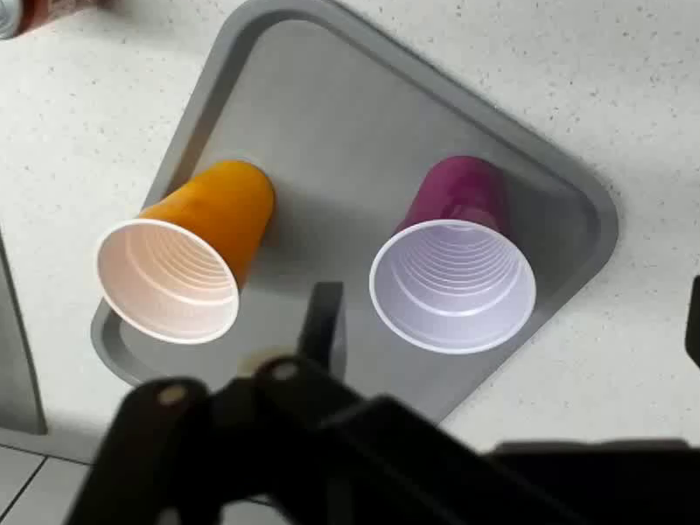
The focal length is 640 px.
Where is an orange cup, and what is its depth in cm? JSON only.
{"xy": [175, 255], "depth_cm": 44.0}
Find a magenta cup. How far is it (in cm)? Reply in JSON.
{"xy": [451, 280], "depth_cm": 41.3}
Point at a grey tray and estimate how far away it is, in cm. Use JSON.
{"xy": [318, 102], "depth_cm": 43.7}
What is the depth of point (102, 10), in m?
0.429
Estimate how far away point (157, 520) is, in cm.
8.0
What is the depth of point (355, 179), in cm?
46.5
